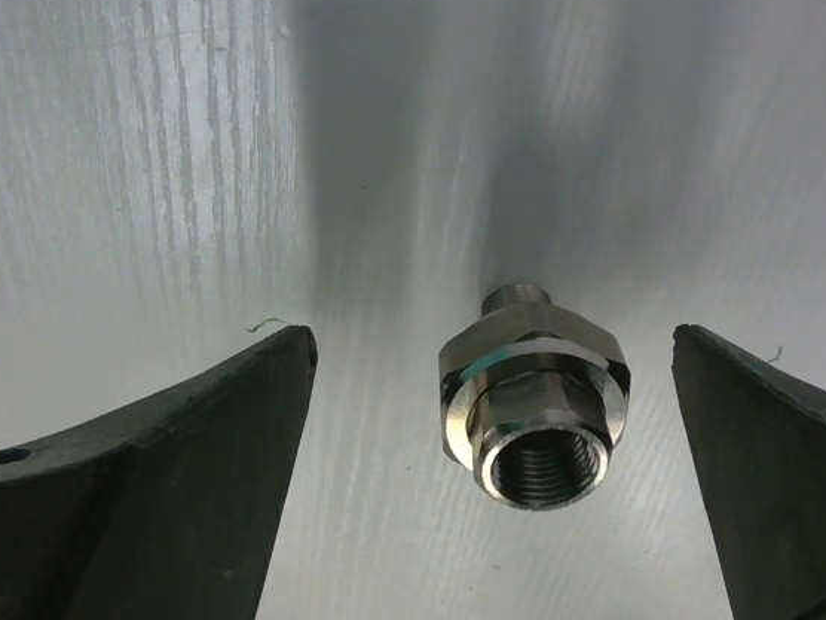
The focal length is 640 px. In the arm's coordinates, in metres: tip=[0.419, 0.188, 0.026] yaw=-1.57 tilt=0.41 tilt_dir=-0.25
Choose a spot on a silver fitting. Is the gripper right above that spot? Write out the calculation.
Silver fitting: pixel (534, 367)
Spot straight below the gripper: (490, 337)
Gap right in the picture ≈ 0.007 m
Gap up in the picture ≈ 0.008 m, after correcting for the viewing angle (in raw pixels, the point is below the landing spot)
Picture right, in the arm's axes = (cos(yaw), sin(yaw)) = (cos(-1.57), sin(-1.57)) = (0.001, -1.000)
Picture up, in the arm's axes = (-sin(yaw), cos(yaw)) = (1.000, 0.001)
Move = gap right · picture right + gap up · picture up = 0.007 · (0.001, -1.000) + 0.008 · (1.000, 0.001) = (0.008, -0.007) m
Target = tip + move = (0.419, 0.188) + (0.008, -0.007) = (0.427, 0.181) m
Length of the move = √(0.008² + (-0.007)²) = 0.011 m
Lined up (within 0.02 m)? 0.011 < 0.02, so yes
